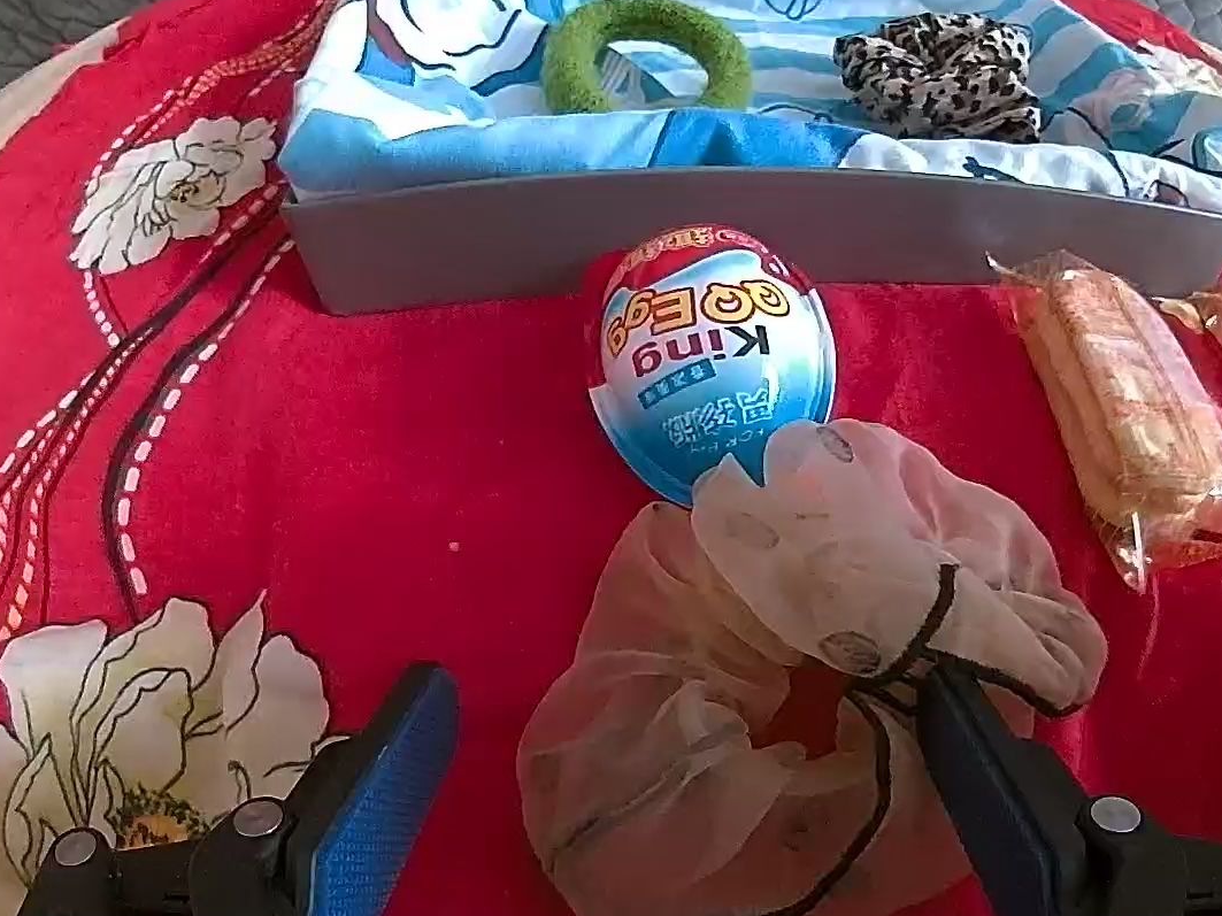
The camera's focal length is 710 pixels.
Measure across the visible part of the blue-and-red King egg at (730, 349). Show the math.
True span: about 5.1 cm
Edges: (591, 402), (824, 314)
Span in pixels = sqrt((824 - 591)^2 + (402 - 314)^2) = 249 px
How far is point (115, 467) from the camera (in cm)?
13.8
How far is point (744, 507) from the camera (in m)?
0.104
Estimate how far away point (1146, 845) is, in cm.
6.2
